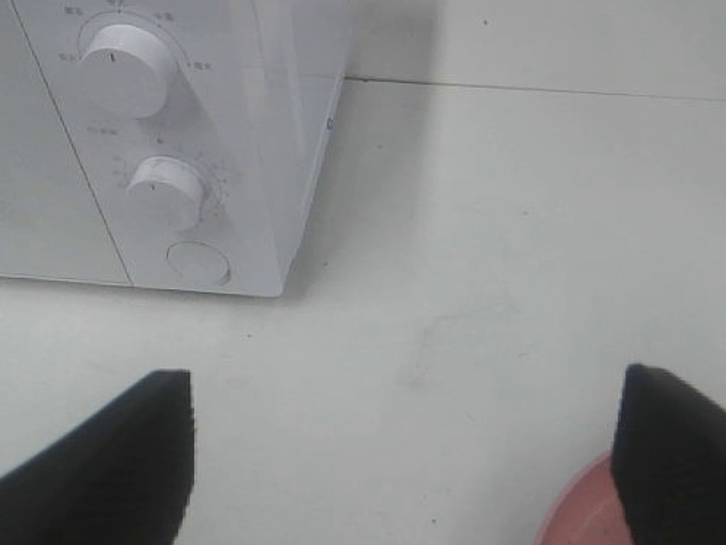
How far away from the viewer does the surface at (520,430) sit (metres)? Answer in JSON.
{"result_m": 0.404}
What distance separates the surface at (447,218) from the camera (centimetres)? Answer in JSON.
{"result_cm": 50.8}
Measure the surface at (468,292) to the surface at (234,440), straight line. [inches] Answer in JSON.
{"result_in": 6.6}
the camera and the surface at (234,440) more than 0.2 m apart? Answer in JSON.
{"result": true}
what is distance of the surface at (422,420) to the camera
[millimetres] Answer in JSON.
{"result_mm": 410}
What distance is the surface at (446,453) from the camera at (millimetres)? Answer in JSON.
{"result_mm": 397}
